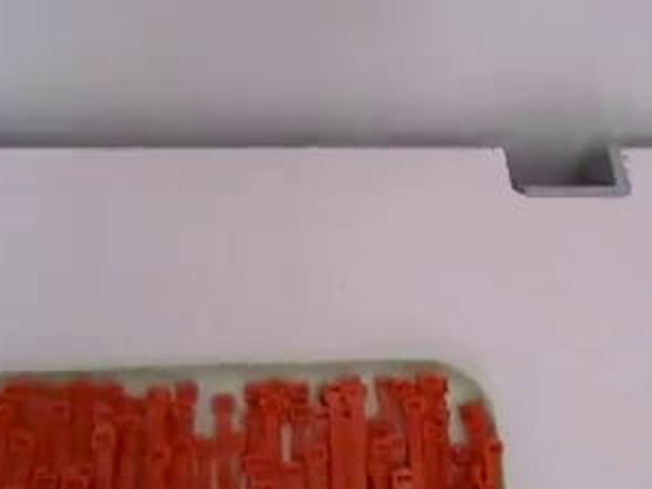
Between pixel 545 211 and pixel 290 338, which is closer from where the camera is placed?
pixel 290 338

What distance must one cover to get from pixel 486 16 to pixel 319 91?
0.092m

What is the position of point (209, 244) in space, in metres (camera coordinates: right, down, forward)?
(-0.054, 0.000, 0.413)

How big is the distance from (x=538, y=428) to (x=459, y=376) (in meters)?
0.044

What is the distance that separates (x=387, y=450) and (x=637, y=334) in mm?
142

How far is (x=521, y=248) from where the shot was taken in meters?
0.426

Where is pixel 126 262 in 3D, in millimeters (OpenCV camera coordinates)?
(-91, 8, 405)

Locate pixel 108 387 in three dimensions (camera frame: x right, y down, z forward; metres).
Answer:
(-0.090, 0.060, 0.366)

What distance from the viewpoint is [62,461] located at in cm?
34.9

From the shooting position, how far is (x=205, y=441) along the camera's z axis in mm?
359

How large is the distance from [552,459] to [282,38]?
0.231 m

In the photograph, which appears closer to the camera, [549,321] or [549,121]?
[549,321]

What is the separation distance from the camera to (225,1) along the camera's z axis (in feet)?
1.275

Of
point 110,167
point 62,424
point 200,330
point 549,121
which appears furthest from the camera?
point 549,121

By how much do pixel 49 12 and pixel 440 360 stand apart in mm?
230

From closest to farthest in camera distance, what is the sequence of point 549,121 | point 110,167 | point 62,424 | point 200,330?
point 62,424 < point 200,330 < point 110,167 < point 549,121

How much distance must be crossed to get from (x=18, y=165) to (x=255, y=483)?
19.5 cm

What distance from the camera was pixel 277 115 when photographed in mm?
452

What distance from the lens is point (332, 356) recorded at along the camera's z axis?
0.389 metres

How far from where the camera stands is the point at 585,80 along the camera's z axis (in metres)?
0.445

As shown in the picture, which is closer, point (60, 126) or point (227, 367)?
point (227, 367)

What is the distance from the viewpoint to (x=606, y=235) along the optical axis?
43.4 cm

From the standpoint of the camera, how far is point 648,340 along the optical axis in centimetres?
40.5
